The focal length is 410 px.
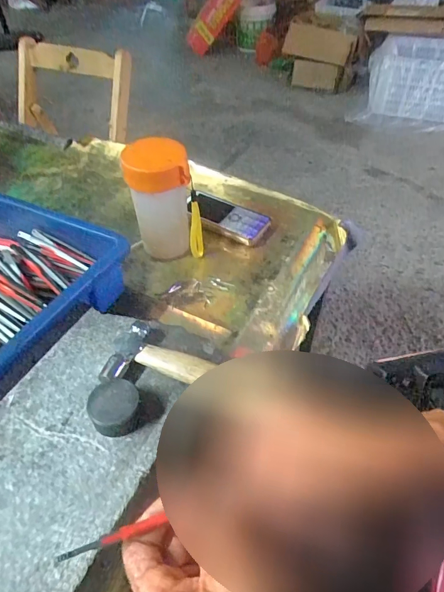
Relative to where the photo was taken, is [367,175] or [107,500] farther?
[367,175]

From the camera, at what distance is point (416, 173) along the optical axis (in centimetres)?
161.2

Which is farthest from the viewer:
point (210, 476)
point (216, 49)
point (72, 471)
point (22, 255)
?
point (216, 49)

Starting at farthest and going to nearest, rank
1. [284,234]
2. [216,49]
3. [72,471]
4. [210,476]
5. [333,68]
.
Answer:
[216,49]
[333,68]
[284,234]
[72,471]
[210,476]

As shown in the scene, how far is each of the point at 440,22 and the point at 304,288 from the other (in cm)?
216.1

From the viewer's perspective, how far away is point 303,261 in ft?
1.679

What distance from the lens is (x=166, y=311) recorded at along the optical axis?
17.84 inches

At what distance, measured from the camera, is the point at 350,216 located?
1.493 metres

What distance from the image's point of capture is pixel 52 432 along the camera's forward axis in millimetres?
300

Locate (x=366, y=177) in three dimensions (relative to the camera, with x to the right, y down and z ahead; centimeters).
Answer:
(57.2, -46.9, 160.6)

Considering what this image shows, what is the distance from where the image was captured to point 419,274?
4.080ft

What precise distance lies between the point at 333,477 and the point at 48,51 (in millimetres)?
1186

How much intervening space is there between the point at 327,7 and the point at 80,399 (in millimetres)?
2438

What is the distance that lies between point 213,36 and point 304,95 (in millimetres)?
720

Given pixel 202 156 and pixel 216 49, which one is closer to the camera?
pixel 202 156

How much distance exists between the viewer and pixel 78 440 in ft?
0.969

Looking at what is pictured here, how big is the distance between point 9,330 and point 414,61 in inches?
79.54

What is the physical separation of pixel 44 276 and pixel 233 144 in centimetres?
142.1

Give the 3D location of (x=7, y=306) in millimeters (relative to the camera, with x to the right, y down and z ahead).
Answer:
(-202, 10, 383)

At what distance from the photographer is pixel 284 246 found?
52.4 centimetres

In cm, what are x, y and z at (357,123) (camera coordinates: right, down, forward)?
(62.9, -79.9, 187.7)

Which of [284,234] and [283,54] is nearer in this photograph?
[284,234]

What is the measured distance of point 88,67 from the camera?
1041mm
